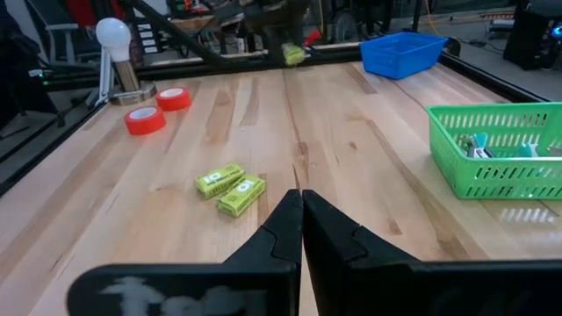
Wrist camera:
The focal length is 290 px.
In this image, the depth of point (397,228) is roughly 0.260 m.
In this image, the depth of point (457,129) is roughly 0.337 m.
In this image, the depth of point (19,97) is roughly 2.501 m.
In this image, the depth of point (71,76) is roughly 0.673 m.
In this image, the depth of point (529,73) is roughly 2.701 m.
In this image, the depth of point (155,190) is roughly 0.333 m.
